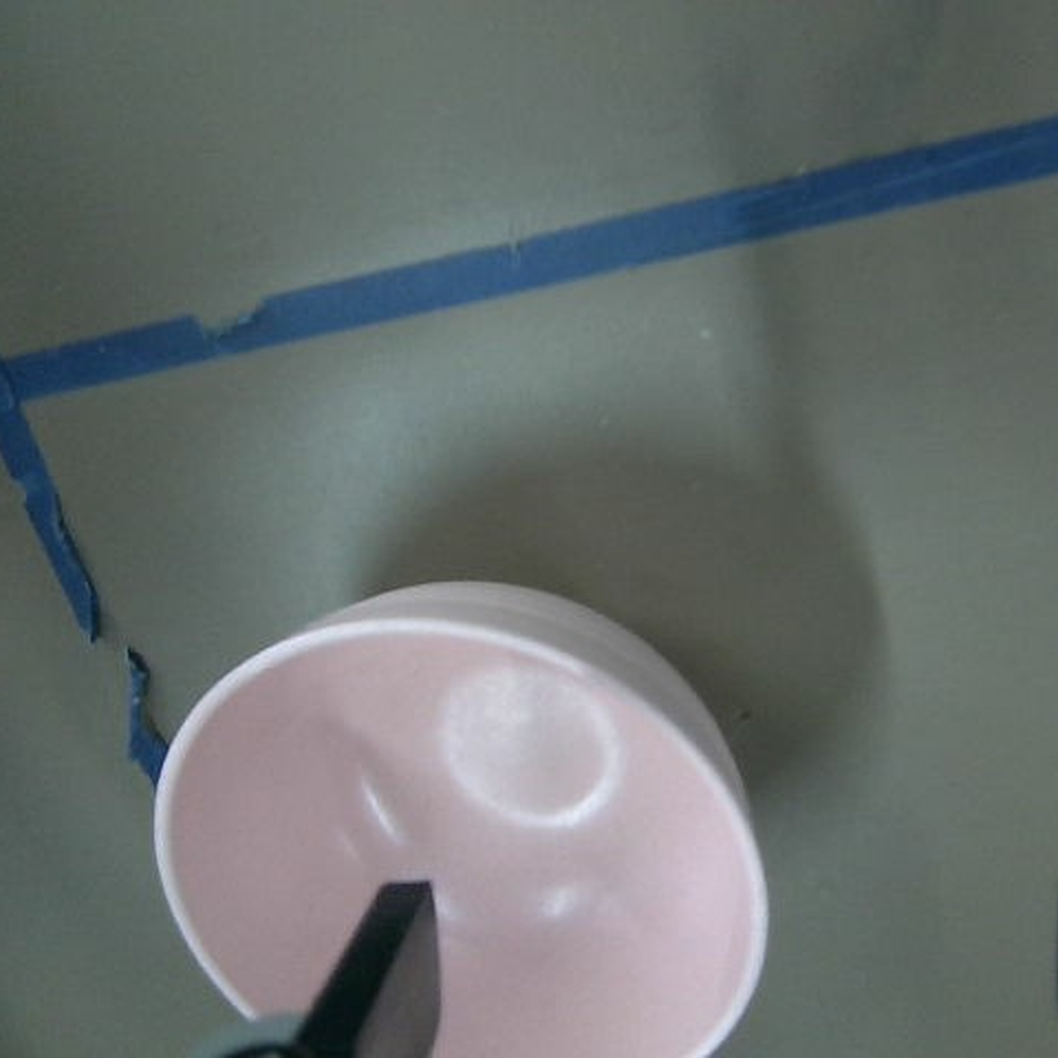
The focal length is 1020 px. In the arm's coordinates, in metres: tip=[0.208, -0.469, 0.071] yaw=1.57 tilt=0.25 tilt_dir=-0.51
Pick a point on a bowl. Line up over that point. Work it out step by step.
Bowl: at (481, 739)
Where the gripper would land: (748, 825)
Error right in the image ≈ -0.067 m
Error up in the image ≈ -0.019 m, after correcting for the viewing angle (in raw pixels, the point is above the landing spot)
Image right, in the arm's axes = (cos(yaw), sin(yaw)) = (cos(1.57), sin(1.57)) = (0.001, 1.000)
Image up, in the arm's axes = (-sin(yaw), cos(yaw)) = (-1.000, 0.001)
Move = error right * image right + error up * image up = -0.067 * (0.001, 1.000) + (-0.019) * (-1.000, 0.001) = (0.019, -0.067) m
Target = tip + move = (0.208, -0.469) + (0.019, -0.067) = (0.227, -0.536) m
Distance to move = sqrt(0.019^2 + (-0.067)^2) = 0.070 m
Already lined up (within 0.02 m)? 0.070 >= 0.02, so no
